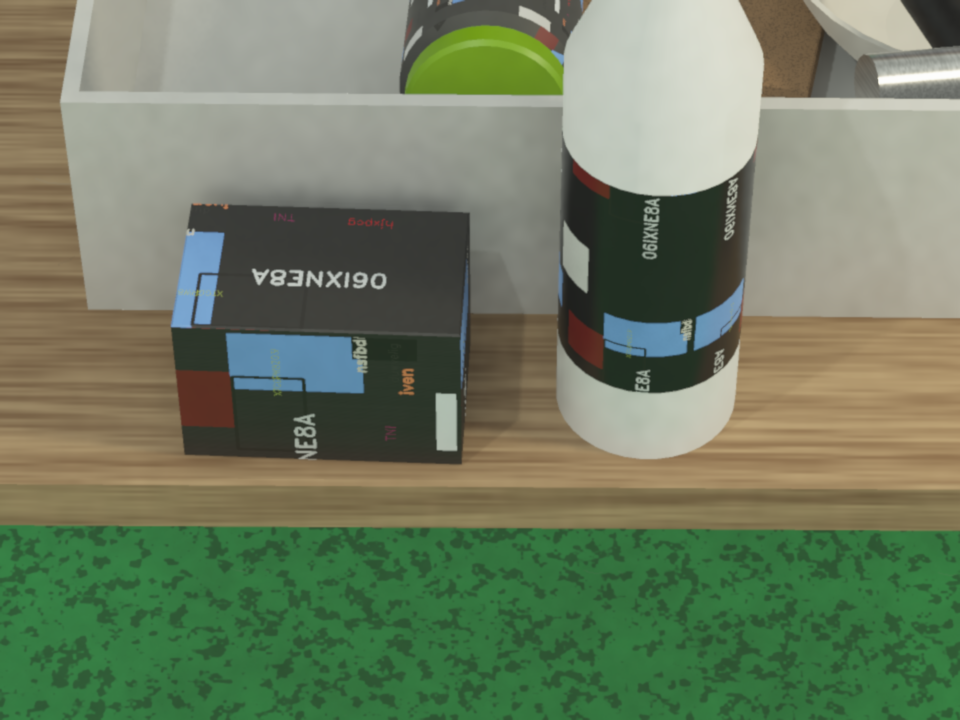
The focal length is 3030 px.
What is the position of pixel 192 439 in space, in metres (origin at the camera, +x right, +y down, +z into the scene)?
(-0.119, 0.033, 1.257)

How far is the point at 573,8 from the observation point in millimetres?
1324

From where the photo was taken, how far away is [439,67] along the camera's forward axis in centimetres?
127.5

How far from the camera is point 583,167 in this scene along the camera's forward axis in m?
1.165

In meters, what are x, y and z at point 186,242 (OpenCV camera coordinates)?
(-0.120, -0.048, 1.242)

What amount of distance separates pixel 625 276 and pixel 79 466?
0.247m

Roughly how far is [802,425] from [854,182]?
0.104 metres

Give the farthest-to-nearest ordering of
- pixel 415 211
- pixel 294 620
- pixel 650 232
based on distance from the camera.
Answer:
1. pixel 294 620
2. pixel 415 211
3. pixel 650 232

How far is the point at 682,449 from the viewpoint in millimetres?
1263

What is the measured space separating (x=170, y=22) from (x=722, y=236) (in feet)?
1.251

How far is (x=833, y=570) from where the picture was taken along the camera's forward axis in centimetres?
234.8

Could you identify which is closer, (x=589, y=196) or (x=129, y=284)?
(x=589, y=196)

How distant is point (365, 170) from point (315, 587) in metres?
1.107

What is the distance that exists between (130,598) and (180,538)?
0.228ft

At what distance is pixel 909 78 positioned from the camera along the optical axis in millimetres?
1269

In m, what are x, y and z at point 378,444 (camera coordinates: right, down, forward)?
(-0.042, 0.035, 1.253)

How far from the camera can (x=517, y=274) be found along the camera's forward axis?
4.281 ft

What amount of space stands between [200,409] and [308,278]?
0.072 meters

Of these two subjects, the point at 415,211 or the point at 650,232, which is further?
the point at 415,211

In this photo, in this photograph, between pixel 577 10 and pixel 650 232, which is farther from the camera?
pixel 577 10

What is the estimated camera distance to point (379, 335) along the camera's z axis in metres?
1.207

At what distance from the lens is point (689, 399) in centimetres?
124.2

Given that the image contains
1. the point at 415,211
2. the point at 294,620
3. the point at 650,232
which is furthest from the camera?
the point at 294,620
